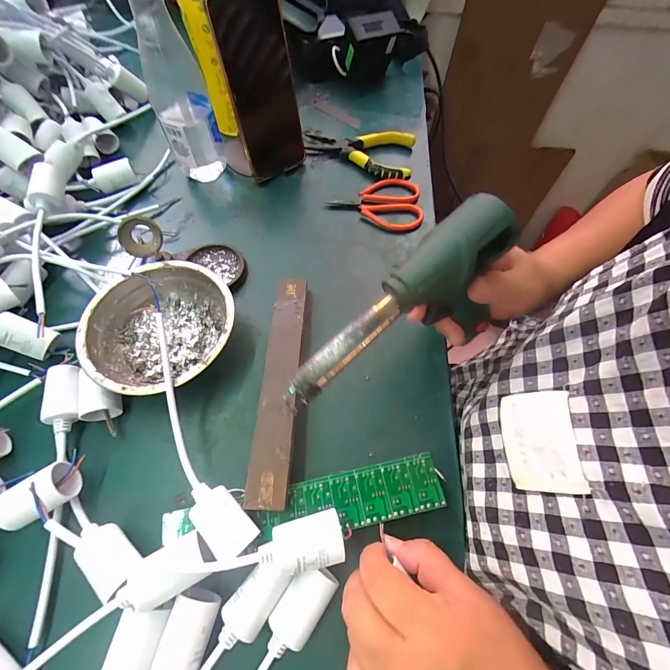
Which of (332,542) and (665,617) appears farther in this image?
(332,542)

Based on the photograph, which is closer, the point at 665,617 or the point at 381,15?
the point at 665,617

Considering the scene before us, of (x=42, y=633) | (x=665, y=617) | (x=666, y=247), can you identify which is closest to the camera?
(x=665, y=617)

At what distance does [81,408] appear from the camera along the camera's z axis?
266mm

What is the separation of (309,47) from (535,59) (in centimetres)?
39.5

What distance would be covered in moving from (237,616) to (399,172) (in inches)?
17.47

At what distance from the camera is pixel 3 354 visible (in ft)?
0.965

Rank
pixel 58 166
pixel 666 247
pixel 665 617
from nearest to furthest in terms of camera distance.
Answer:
pixel 665 617, pixel 666 247, pixel 58 166

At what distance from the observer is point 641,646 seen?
0.139m

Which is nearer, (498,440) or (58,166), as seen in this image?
(498,440)

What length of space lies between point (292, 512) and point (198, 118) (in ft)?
1.449

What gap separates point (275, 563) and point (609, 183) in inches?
44.23

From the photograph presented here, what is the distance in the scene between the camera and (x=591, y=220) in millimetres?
308

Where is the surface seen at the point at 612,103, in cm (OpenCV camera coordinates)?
(56.0, -46.6, 66.9)

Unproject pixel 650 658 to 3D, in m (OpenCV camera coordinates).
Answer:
(0.130, 0.133, 0.136)

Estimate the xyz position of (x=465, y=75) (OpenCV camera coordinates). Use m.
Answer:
(0.235, -0.464, 0.594)

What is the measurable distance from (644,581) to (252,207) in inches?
17.15

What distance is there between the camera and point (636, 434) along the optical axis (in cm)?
17.0

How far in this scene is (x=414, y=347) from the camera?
1.055 feet

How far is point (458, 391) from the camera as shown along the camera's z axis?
1.113 feet

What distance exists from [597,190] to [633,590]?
3.389ft

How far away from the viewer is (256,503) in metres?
0.234

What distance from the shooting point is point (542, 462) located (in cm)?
19.3
